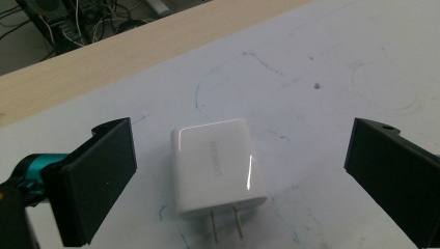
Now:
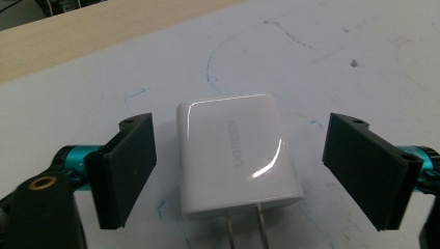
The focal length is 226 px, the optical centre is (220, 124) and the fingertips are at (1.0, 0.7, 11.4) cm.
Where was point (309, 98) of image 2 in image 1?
[280, 117]
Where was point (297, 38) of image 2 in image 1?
[270, 66]
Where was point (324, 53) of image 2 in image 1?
[292, 78]
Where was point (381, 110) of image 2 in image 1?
[338, 125]
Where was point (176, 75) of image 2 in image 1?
[170, 103]
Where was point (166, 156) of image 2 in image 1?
[164, 170]
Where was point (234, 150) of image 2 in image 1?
[214, 164]
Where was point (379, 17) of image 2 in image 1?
[338, 44]
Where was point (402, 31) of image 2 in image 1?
[357, 56]
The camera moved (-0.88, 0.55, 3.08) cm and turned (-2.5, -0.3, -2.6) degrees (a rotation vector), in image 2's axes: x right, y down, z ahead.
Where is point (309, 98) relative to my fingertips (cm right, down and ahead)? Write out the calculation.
Match in image 1: (280, 117)
Lens distortion: small
Without the rotation = (280, 117) rotated by (2.5, 0.3, 2.6) degrees = (282, 110)
Parallax in x = 282 − 309 = -27 px
Pixels from centre = 282 − 220 = 62 px
Depth = (focal length × move right − pixels from centre × move ahead) ÷ parallax = (226 × (-0.88) − 62 × 3.08) ÷ (-27) = (-198.88 − 190.96) ÷ (-27) = -389.84 ÷ (-27) = 14.4 cm
Right of the camera = (x − centre x) × depth ÷ focal length = (309 − 220) × 14.4 ÷ 226 = 5.7 cm
Down from the camera = (y − centre y) × depth ÷ focal length = (98 − 124) × 14.4 ÷ 226 = -1.7 cm
Offset = (right, down, depth) − fingertips = (5.7, -1.7, 14.4) − (1.0, 0.7, 11.4) = (4.7, -2.4, 3.0) cm
Would closing now pinch that exact spot? no
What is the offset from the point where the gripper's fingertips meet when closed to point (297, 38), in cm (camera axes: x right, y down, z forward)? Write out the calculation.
Match in image 1: (270, 66)
Lens distortion: small
Without the rotation = (270, 66) rotated by (2.5, 0.3, 2.6) degrees = (275, 58)
Parallax in x = 275 − 297 = -22 px
Pixels from centre = 275 − 220 = 55 px
Depth = (focal length × move right − pixels from centre × move ahead) ÷ parallax = (226 × (-0.88) − 55 × 3.08) ÷ (-22) = (-198.88 − 169.4) ÷ (-22) = -368.28 ÷ (-22) = 16.7 cm
Right of the camera = (x − centre x) × depth ÷ focal length = (297 − 220) × 16.7 ÷ 226 = 5.7 cm
Down from the camera = (y − centre y) × depth ÷ focal length = (38 − 124) × 16.7 ÷ 226 = -6.4 cm
Offset = (right, down, depth) − fingertips = (5.7, -6.4, 16.7) − (1.0, 0.7, 11.4) = (4.7, -7.1, 5.3) cm
Would closing now pinch that exact spot? no
